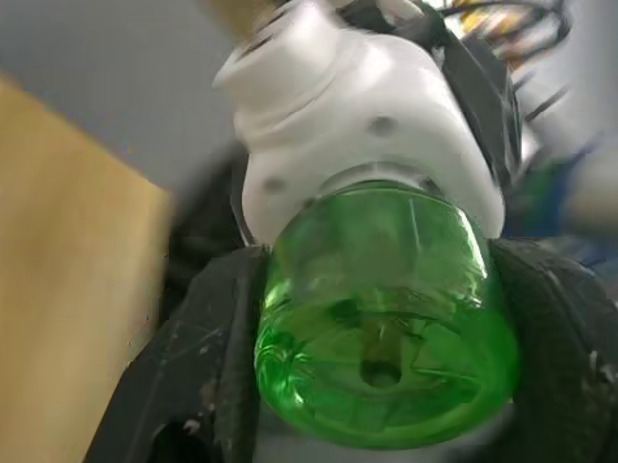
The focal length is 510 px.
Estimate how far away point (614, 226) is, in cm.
25.4
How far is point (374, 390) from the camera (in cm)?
8.3
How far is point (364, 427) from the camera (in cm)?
8.5
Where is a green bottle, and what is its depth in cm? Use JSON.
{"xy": [385, 349], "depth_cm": 7.8}
